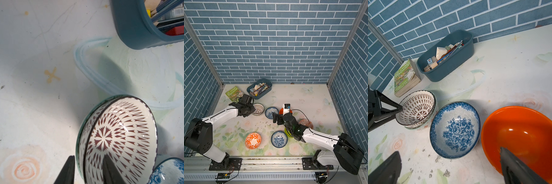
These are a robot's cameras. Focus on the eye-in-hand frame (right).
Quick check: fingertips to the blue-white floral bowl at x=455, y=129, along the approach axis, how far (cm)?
14 cm.
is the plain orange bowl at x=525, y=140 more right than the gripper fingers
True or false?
True.
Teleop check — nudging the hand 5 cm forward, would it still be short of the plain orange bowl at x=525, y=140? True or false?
True.
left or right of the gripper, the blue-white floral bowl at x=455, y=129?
Right.
